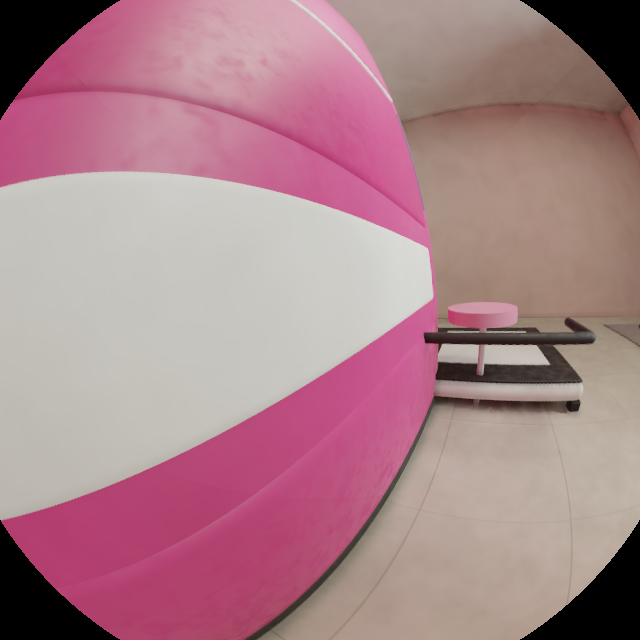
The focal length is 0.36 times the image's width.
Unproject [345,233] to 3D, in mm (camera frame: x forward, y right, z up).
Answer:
(281, 33, 113)

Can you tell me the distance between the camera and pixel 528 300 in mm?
1839

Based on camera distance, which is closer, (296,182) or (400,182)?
(296,182)

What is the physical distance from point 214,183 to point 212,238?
4.7 cm

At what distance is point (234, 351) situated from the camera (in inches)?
6.19

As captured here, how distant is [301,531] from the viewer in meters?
0.20

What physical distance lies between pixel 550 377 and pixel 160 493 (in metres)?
1.14

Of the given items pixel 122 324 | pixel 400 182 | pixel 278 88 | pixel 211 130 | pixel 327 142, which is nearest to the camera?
pixel 122 324

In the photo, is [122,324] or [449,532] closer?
[122,324]

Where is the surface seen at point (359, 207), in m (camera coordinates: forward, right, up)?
(0.323, 0.062, 0.176)

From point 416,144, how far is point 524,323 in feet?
8.39

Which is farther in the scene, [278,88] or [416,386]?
[416,386]

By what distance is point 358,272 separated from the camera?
30.6 centimetres

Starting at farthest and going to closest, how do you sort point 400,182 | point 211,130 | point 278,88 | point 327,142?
point 400,182
point 327,142
point 278,88
point 211,130

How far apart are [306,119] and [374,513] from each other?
2.506 ft

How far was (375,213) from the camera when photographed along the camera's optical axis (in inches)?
14.67

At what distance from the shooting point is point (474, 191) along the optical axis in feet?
6.41

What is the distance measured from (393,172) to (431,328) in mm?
526

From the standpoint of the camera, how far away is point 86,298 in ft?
0.25

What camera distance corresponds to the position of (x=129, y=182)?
0.09 meters

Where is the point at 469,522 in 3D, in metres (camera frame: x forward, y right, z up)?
(0.306, 0.363, -0.492)

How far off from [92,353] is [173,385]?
0.06 metres

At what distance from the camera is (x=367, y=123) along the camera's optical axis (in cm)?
37.9
